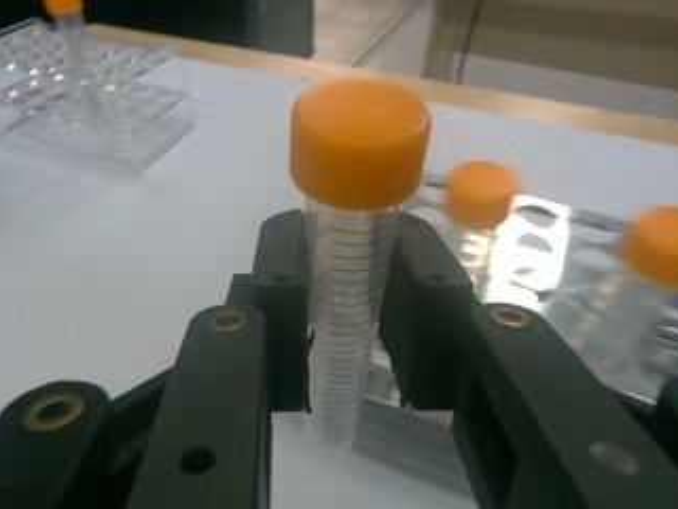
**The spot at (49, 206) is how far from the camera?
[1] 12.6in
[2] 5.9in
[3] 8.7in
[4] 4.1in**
[1] 12.6in

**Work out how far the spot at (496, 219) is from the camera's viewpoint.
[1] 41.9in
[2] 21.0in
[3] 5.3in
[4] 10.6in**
[3] 5.3in

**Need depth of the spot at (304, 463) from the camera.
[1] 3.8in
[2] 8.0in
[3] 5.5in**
[2] 8.0in

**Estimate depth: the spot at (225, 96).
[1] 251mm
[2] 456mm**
[2] 456mm

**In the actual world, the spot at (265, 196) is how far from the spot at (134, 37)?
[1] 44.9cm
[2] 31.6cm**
[1] 44.9cm

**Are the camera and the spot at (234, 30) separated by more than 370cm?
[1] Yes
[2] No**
[2] No

